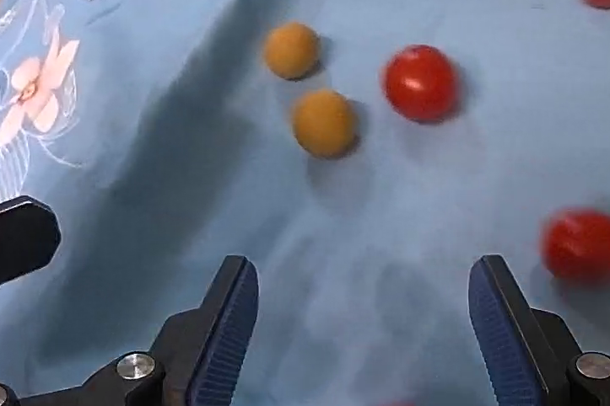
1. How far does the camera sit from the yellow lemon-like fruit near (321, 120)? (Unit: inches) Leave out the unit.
8.1
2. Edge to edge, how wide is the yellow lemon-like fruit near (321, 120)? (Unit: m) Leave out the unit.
0.026
